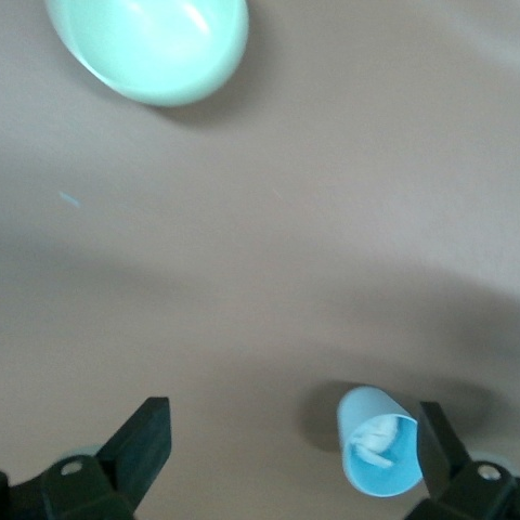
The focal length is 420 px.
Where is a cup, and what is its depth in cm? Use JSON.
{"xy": [376, 428], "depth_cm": 37.9}
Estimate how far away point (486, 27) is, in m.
0.399
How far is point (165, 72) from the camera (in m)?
0.354
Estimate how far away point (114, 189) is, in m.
0.374
